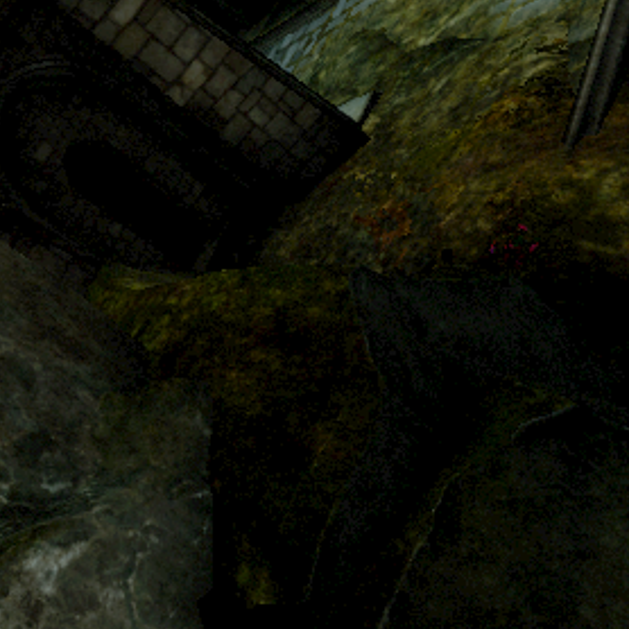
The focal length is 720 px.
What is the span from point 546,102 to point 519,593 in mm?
7409

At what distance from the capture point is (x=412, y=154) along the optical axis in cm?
1049

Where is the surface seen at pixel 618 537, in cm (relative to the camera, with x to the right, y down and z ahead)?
(131, 98, 357)

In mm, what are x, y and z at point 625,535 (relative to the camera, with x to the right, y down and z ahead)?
(1340, 975, 3586)

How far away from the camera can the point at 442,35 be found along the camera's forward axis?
41.2 feet

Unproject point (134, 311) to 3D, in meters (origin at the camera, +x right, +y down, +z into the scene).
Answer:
(-1.45, -0.04, 5.54)

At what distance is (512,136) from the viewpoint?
9.29m

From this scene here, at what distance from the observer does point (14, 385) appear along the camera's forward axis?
11.4 feet

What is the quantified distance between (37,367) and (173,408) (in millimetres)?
788

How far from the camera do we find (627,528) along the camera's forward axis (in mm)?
3599

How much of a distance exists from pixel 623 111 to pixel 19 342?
25.3ft

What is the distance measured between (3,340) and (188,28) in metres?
7.82

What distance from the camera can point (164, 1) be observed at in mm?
9824

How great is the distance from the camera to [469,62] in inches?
436

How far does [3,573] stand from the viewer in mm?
2957

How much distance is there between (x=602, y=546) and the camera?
11.6 ft

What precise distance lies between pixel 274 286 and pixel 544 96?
638cm
